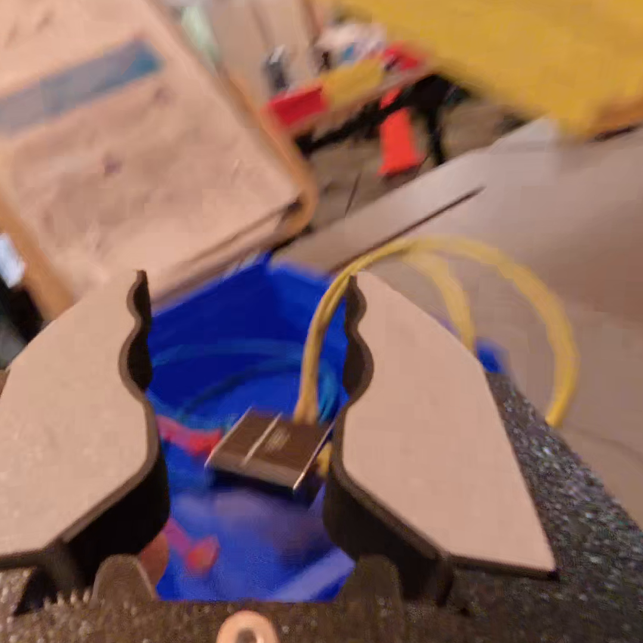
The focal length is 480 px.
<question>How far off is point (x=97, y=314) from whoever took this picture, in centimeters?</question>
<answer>around 9.9 cm</answer>
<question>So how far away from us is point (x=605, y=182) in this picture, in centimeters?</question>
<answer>around 62.1 cm</answer>
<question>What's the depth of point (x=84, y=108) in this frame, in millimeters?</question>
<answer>around 499 mm</answer>
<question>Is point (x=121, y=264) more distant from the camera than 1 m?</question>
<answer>no</answer>
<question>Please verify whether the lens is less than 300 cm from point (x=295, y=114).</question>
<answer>yes</answer>
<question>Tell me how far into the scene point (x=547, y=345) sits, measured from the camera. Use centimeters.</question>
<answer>around 39.3 cm</answer>
